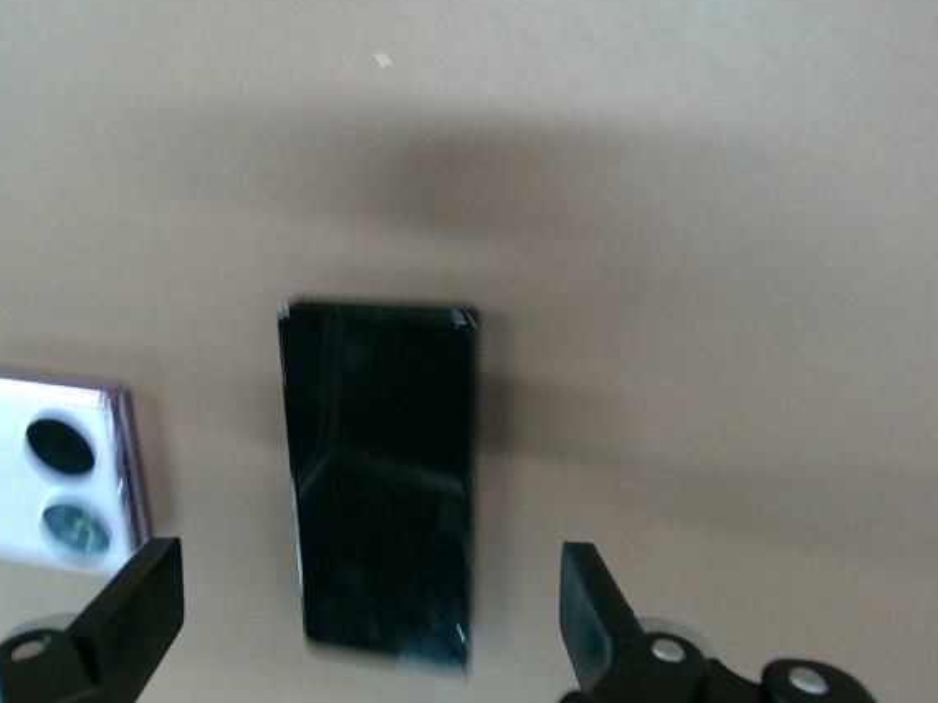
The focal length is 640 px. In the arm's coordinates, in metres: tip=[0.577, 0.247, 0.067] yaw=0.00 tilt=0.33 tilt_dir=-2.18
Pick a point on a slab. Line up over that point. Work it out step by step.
Slab: pixel (379, 480)
Where the gripper would land: (418, 432)
Error right in the picture ≈ -0.014 m
Error up in the picture ≈ -0.021 m
Picture right, in the arm's axes = (cos(yaw), sin(yaw)) = (cos(0.00), sin(0.00)) = (1.000, 0.000)
Picture up, in the arm's axes = (-sin(yaw), cos(yaw)) = (0.000, 1.000)
Move = error right · picture right + error up · picture up = -0.014 · (1.000, 0.000) + (-0.021) · (0.000, 1.000) = (-0.014, -0.021) m
Goal = tip + move = (0.577, 0.247) + (-0.014, -0.021) = (0.563, 0.226) m
Length of the move = √((-0.014)² + (-0.021)²) = 0.025 m
Lined up already (within 0.02 m)? 0.025 ≥ 0.02, so no
